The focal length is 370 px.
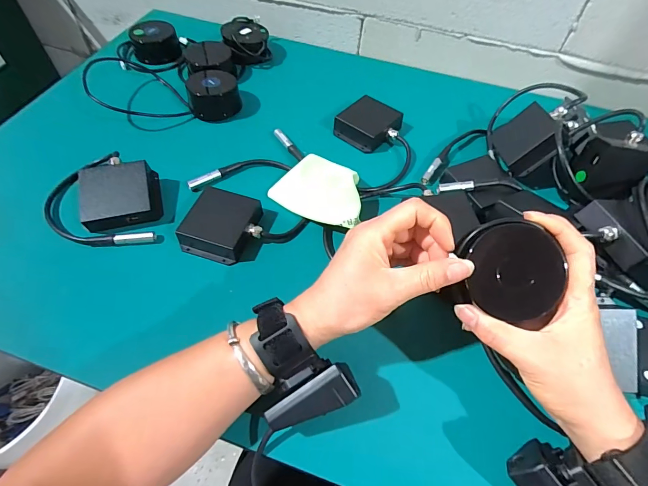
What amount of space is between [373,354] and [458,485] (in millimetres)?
117

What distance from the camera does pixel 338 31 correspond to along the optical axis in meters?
0.609

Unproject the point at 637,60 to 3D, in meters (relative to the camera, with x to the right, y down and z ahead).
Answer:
(0.434, -0.253, 0.515)

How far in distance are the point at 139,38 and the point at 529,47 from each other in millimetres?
575

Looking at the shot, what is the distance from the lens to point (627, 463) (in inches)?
9.31

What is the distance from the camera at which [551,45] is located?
20.98 inches

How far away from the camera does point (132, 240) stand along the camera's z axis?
38.4cm

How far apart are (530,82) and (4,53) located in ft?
3.105

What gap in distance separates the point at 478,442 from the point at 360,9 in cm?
59.5

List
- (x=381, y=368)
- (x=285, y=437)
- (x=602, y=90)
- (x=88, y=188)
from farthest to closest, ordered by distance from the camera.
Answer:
1. (x=602, y=90)
2. (x=88, y=188)
3. (x=381, y=368)
4. (x=285, y=437)

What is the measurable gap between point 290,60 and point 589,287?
53.0 centimetres

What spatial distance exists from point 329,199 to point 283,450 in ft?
0.804

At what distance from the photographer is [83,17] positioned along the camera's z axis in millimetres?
729

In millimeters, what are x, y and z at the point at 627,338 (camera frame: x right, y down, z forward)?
(255, 80, 312)

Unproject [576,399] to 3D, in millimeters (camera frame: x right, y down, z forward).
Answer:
(166, 103, 244)

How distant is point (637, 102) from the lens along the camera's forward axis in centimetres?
55.4

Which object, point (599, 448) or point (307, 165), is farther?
point (307, 165)

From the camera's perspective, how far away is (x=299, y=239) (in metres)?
0.421

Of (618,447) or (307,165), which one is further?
(307,165)

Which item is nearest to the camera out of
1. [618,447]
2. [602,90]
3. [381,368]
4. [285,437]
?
[618,447]

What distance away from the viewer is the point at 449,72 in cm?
60.4

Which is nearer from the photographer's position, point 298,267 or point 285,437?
point 285,437

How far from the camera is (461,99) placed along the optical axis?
1.869 feet
